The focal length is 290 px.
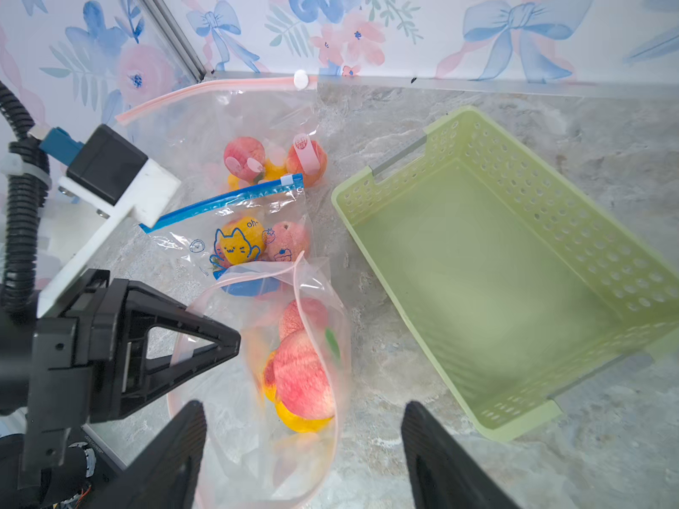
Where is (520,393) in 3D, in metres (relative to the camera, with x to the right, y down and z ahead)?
(0.185, 0.135, 0.322)

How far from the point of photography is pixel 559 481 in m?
0.310

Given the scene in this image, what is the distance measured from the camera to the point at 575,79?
0.473 m

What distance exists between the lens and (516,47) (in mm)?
461

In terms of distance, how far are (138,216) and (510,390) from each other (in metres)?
0.393

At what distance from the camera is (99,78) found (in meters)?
0.535

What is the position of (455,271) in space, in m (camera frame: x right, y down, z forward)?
(0.151, 0.021, 0.404)

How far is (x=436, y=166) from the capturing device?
456mm

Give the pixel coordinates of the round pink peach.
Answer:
[302, 383]

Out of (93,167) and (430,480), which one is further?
(93,167)

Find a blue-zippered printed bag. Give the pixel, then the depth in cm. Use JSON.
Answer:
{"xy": [225, 202], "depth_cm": 33.9}

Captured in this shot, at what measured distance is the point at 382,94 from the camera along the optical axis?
0.551 m

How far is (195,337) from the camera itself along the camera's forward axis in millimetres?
191

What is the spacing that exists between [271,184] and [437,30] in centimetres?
37.3

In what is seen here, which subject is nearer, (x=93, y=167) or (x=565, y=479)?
(x=93, y=167)

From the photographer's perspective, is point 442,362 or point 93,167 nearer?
point 93,167

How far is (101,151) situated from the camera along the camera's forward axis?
132 millimetres

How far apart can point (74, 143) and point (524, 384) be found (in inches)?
17.40

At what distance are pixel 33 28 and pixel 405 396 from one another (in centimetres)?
80.6
